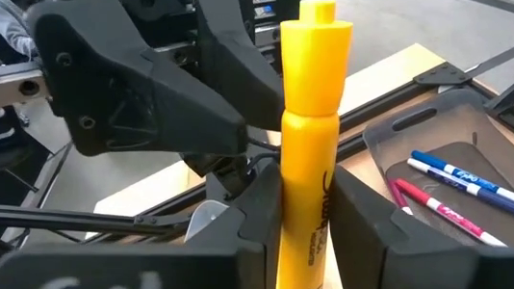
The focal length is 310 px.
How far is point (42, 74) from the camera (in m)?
0.117
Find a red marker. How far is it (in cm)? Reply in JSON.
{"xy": [441, 208], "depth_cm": 34.8}
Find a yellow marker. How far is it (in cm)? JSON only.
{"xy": [311, 105], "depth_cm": 8.5}
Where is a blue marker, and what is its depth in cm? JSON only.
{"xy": [468, 187], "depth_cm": 35.6}
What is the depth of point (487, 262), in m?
0.036
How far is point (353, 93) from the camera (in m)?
0.579
